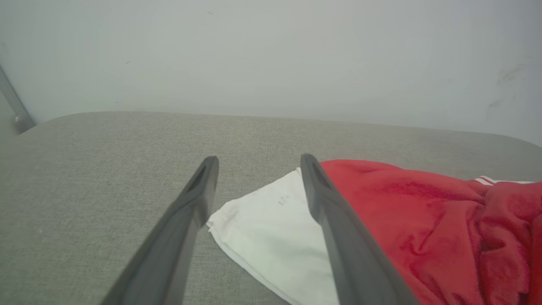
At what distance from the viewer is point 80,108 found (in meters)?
0.56

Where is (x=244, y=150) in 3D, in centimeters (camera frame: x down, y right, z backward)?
(0.7, -3.6, -30.0)

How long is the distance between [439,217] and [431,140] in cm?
23.4

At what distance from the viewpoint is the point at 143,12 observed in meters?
0.44

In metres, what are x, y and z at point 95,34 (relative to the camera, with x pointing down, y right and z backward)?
(-0.261, -0.408, -0.462)

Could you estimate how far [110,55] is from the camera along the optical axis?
1.605ft

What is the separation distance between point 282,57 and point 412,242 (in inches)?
18.11

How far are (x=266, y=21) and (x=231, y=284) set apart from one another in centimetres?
49.8

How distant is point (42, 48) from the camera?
46.9 cm

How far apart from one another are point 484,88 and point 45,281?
0.96 meters

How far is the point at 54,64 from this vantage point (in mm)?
494

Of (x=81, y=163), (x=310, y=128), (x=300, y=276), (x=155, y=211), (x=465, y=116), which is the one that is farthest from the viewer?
(x=465, y=116)

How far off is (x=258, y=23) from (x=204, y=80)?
0.19 m

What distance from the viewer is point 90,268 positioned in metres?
0.16

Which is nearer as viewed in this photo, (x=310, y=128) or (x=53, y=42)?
(x=310, y=128)

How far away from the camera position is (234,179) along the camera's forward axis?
25.0 cm

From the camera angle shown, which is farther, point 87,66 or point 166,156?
point 87,66

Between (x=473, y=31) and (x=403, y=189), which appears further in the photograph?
(x=473, y=31)

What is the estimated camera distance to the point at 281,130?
0.37 metres

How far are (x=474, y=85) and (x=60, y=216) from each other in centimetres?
92.1

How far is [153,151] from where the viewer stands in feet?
0.94

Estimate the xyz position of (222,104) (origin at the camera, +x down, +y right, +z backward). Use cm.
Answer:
(-11.5, -13.1, -57.3)

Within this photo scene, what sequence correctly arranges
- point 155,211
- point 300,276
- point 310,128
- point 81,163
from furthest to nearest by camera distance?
point 310,128, point 81,163, point 155,211, point 300,276
